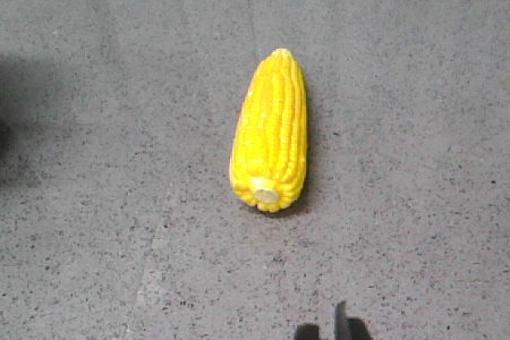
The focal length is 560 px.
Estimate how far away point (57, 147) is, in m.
0.438
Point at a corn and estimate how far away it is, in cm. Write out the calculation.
Position in the image: (271, 137)
Endpoints: (237, 128), (306, 131)
Apparent span = sqrt((306 - 237)^2 + (131 - 128)^2) = 69 px
Actual span ≈ 4.9 cm
Depth = focal length * actual span / apparent span = 560 * 4.9 / 69 = 39.8 cm
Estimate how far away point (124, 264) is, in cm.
35.9
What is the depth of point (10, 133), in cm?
45.0
